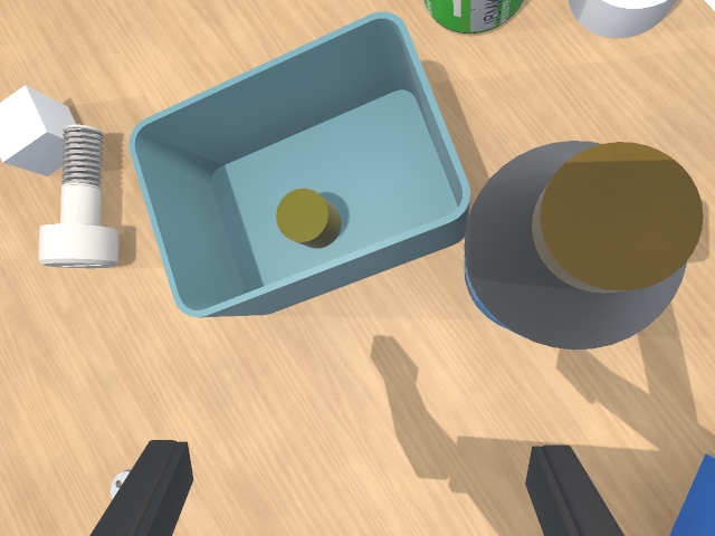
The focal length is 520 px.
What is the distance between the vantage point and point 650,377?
23.7 centimetres

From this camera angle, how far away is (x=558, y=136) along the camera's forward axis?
0.253 metres

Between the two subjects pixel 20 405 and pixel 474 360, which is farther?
pixel 20 405

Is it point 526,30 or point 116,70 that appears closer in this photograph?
point 526,30

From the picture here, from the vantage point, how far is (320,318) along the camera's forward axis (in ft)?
0.885

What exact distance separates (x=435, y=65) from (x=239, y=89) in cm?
10.7

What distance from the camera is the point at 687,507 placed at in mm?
225

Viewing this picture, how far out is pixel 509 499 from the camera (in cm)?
24.5

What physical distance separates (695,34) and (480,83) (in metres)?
0.100

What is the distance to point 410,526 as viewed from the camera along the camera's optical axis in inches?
9.95

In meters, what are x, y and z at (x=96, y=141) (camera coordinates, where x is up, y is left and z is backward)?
(0.069, 0.142, -0.283)

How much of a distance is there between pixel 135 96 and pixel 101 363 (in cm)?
15.5

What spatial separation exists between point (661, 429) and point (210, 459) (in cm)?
22.2

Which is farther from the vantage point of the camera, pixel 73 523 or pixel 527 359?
pixel 73 523

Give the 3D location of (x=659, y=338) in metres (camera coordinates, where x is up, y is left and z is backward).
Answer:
(-0.032, -0.138, -0.237)

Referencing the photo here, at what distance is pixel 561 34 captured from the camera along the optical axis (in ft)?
0.840

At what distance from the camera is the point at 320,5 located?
0.929 feet
